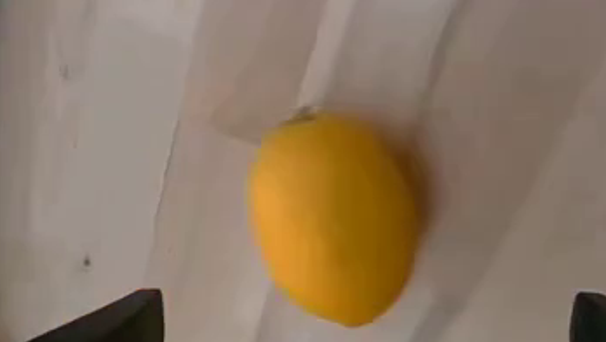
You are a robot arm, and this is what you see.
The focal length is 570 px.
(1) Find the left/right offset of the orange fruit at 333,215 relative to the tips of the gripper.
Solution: 0.7 centimeters left
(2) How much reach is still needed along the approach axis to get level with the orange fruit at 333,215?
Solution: 8.2 centimeters
